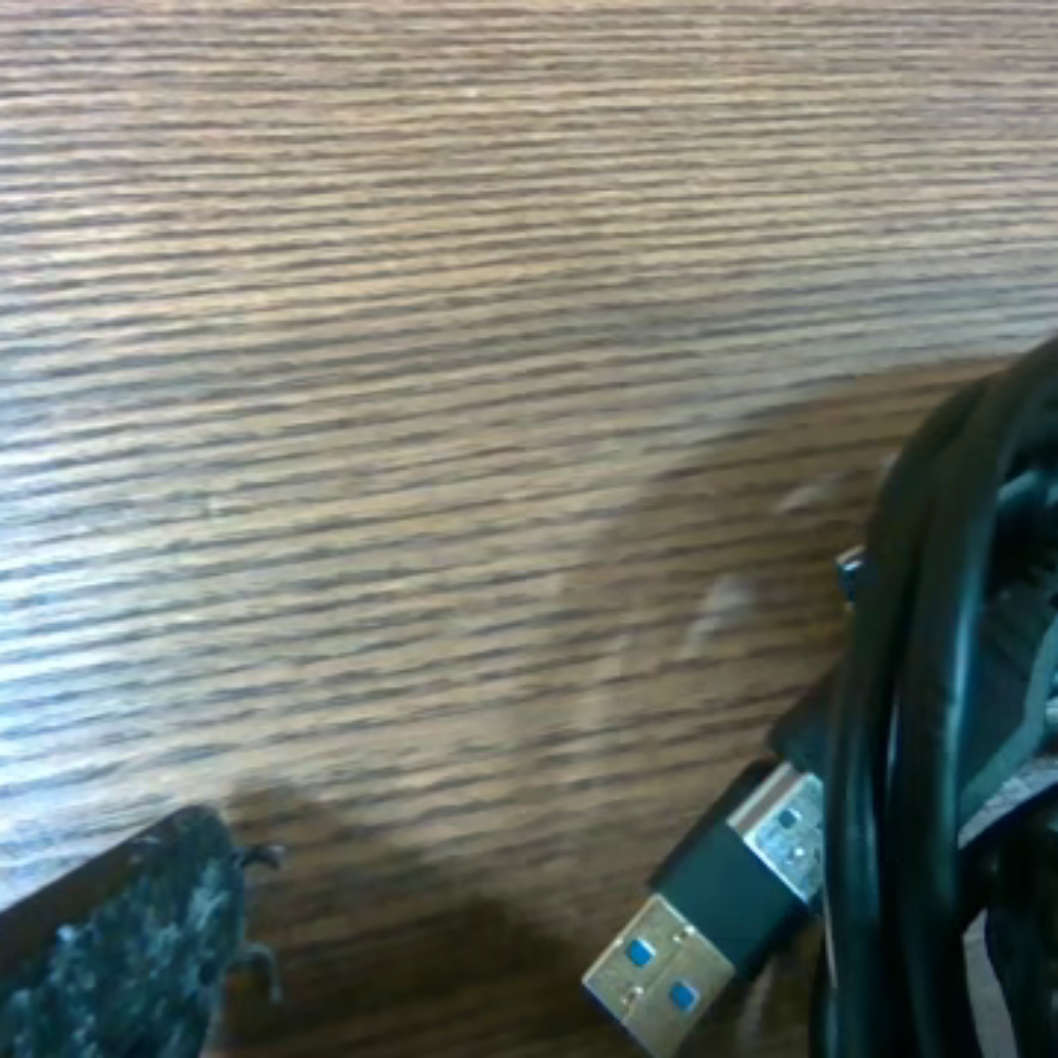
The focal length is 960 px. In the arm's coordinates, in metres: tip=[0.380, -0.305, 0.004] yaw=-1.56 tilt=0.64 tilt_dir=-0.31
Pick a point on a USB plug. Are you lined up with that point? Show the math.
USB plug: at (706, 918)
Going straight down, the gripper lands at: (585, 844)
Gap right in the picture: about 0.012 m
Gap up in the picture: about -0.006 m
Picture right, in the arm's axes = (cos(yaw), sin(yaw)) = (cos(-1.56), sin(-1.56)) = (0.011, -1.000)
Picture up, in the arm's axes = (-sin(yaw), cos(yaw)) = (1.000, 0.011)
Move = gap right * picture right + gap up * picture up = 0.012 * (0.011, -1.000) + (-0.006) * (1.000, 0.011) = (-0.006, -0.012) m
New position = tip + move = (0.380, -0.305) + (-0.006, -0.012) = (0.374, -0.317) m
Distance to move = sqrt((-0.006)^2 + (-0.012)^2) = 0.013 m
Lined up (within 0.02 m)? 0.013 < 0.02, so yes
